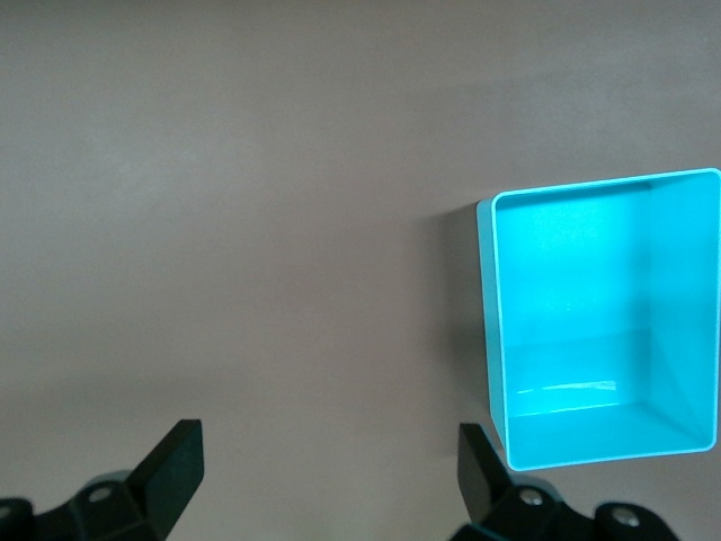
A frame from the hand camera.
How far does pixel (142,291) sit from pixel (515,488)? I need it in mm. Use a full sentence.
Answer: As the crow flies, pixel (515,488) to pixel (142,291) is 564 millimetres.
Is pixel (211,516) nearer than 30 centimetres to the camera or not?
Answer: nope
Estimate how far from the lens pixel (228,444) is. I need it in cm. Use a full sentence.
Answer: The range from the camera to pixel (228,444) is 60.7 centimetres.
